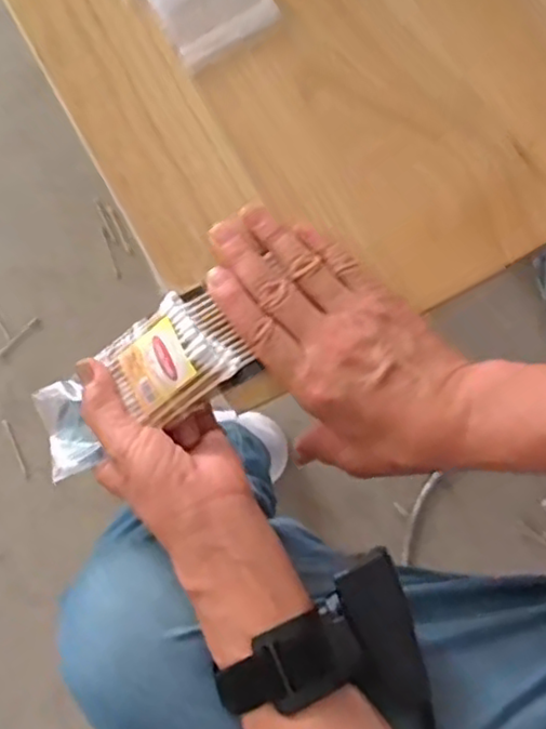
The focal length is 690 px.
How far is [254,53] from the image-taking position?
422 millimetres

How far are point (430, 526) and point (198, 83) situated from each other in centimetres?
66.5

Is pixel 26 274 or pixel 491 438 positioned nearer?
pixel 491 438

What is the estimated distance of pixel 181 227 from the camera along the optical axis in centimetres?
41.3

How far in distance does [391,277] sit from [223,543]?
17.9 centimetres

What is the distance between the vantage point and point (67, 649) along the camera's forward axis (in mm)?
398

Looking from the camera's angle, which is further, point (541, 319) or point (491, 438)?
point (541, 319)

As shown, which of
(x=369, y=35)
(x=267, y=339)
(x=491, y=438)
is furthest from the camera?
(x=369, y=35)

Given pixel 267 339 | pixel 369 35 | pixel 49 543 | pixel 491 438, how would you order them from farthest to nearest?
pixel 49 543
pixel 369 35
pixel 267 339
pixel 491 438

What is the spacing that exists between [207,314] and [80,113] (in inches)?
6.12

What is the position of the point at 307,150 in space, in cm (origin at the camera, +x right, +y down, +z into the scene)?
(2.1, -13.3, 42.1)

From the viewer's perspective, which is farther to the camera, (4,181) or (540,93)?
(4,181)

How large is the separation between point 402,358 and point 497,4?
242 millimetres

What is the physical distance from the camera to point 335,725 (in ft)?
1.10

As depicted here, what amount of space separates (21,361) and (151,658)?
0.61 metres

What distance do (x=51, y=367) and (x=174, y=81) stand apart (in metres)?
0.57

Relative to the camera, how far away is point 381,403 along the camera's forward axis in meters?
0.37

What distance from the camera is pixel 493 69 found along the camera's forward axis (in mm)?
424

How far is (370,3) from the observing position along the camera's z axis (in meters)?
0.43

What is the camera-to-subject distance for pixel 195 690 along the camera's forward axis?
1.235 feet

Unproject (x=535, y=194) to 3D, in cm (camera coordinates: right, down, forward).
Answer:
(15.6, -10.2, 41.8)

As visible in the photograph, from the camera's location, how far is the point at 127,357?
0.41m

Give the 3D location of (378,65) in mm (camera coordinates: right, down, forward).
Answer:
(67, -189, 428)
